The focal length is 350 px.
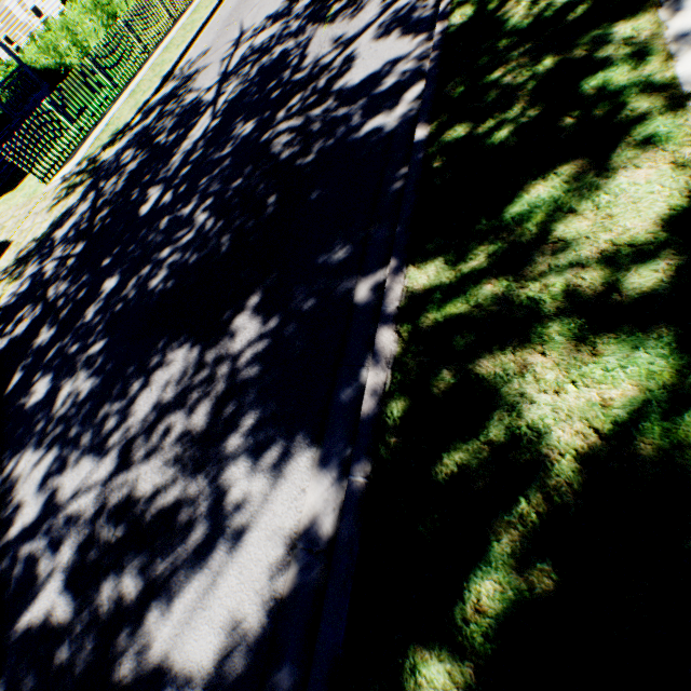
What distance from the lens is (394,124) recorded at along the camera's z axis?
421 cm

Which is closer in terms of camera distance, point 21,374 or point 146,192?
point 21,374

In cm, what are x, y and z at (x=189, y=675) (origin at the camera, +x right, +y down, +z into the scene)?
(-103, 219, 229)

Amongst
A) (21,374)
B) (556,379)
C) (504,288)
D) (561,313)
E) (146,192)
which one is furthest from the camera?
(146,192)

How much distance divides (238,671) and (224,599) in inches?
15.9

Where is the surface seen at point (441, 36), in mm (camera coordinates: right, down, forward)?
(1233, -3990, 4457)

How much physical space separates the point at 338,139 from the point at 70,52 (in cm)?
2604

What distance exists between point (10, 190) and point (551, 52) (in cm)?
1916

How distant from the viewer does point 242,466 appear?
2.87m

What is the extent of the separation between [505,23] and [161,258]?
5.36 m

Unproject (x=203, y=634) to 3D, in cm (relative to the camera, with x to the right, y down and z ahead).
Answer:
(-98, 199, 238)

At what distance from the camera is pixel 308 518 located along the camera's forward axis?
2432mm

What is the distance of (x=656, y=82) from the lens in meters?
2.69

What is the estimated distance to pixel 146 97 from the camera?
34.1ft

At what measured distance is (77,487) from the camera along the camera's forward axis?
3.65m

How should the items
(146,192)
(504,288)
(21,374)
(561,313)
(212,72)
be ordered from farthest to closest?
(212,72), (146,192), (21,374), (504,288), (561,313)

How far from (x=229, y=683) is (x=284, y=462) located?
4.41ft

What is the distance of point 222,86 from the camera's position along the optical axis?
784 centimetres

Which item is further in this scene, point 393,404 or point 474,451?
point 393,404

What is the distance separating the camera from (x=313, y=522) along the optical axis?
7.89 feet

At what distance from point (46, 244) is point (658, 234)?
10.9m

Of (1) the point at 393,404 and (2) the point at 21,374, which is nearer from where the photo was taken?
(1) the point at 393,404

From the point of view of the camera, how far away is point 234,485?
2818 millimetres
